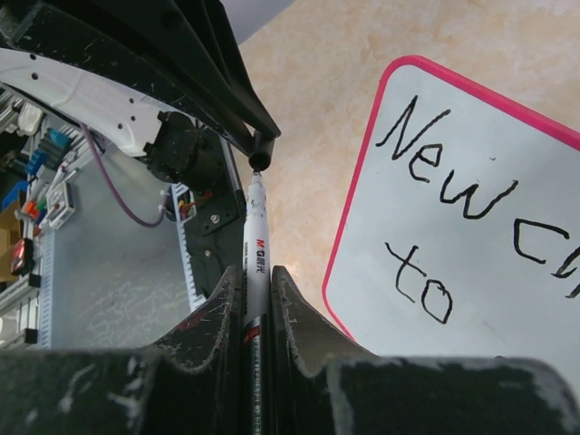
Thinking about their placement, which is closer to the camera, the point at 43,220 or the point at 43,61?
the point at 43,61

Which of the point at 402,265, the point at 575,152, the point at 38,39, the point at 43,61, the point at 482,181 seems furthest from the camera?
the point at 43,61

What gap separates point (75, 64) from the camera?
0.14m

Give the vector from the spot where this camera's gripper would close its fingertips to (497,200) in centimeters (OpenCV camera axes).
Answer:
(13.2, -3.1, 8.5)

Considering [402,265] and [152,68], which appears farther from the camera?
[402,265]

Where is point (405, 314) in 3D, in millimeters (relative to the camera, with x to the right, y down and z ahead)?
(95, 81, 328)

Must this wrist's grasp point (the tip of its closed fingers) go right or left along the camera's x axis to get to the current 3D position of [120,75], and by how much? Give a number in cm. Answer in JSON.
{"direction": "left", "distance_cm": 5.8}

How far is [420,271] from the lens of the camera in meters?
0.30

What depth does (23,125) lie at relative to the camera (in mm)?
1095

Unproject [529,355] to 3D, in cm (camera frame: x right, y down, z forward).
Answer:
(14.5, 8.4, 24.2)

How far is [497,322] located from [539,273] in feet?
0.16

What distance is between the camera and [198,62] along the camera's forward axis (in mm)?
165

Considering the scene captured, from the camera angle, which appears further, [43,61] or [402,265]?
[43,61]

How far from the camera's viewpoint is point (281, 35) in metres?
0.68

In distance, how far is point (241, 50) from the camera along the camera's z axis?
72.7cm

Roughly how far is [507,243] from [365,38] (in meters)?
0.45

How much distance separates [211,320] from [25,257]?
0.94 metres

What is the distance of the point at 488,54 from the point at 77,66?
47.8cm

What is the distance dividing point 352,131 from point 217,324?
48.4 cm

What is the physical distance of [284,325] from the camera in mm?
87

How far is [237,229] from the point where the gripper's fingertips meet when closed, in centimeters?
42.8

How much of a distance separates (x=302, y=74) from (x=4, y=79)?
0.40m

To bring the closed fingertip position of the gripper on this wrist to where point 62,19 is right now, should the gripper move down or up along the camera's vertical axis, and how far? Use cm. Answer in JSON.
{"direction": "up", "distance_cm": 8.8}

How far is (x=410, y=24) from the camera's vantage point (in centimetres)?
55.0

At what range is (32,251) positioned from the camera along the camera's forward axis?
0.85m

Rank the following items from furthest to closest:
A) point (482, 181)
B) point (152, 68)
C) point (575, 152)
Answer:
point (482, 181), point (575, 152), point (152, 68)

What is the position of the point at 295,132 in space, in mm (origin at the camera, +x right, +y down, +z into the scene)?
(8, -126, 588)
